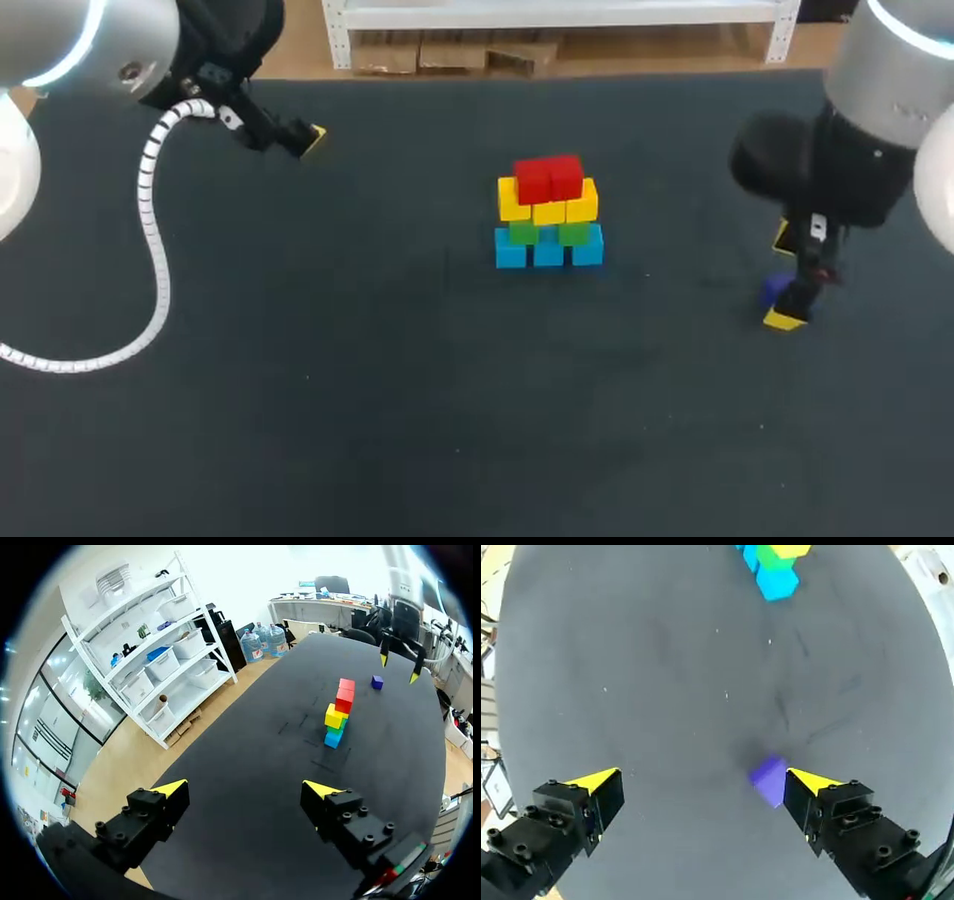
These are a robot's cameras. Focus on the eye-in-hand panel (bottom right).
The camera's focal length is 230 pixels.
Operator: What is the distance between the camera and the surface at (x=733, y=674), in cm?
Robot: 20.1cm
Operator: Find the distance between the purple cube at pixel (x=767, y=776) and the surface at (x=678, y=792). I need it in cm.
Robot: 8.2cm
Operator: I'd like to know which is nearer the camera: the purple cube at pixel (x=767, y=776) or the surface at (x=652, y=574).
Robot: The purple cube at pixel (x=767, y=776)
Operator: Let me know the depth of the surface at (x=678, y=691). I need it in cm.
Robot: 19.9cm
